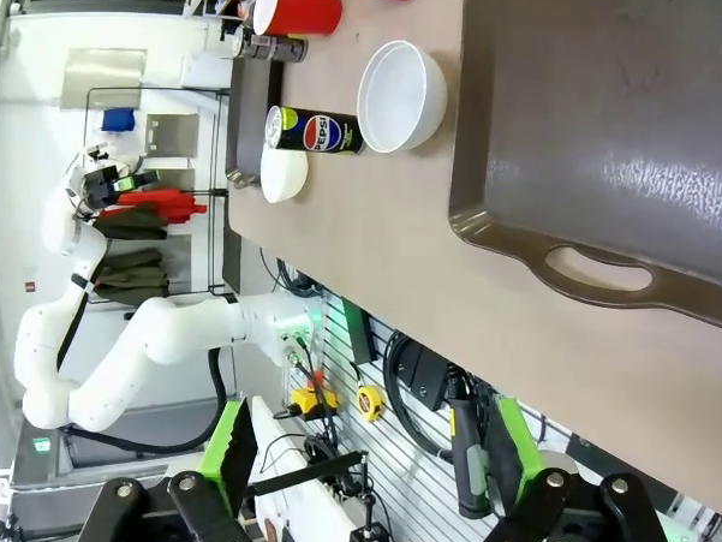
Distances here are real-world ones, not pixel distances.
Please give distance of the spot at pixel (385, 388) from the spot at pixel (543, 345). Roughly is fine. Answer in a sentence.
The segment joining the spot at pixel (385, 388) and the spot at pixel (543, 345) has a length of 19 inches.

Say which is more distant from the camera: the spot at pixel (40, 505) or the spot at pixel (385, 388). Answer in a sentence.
Depth comparison of the spot at pixel (40, 505) and the spot at pixel (385, 388): the farther is the spot at pixel (40, 505).

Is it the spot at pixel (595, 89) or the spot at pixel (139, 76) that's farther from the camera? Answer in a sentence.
Of the spot at pixel (595, 89) and the spot at pixel (139, 76), the more remote from the camera is the spot at pixel (139, 76).

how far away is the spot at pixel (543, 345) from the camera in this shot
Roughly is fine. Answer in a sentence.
Along the camera's viewing axis, the spot at pixel (543, 345) is 13 inches out.

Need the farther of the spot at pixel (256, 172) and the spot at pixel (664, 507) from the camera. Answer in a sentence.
When the spot at pixel (256, 172) and the spot at pixel (664, 507) are compared by camera distance, the farther is the spot at pixel (256, 172).

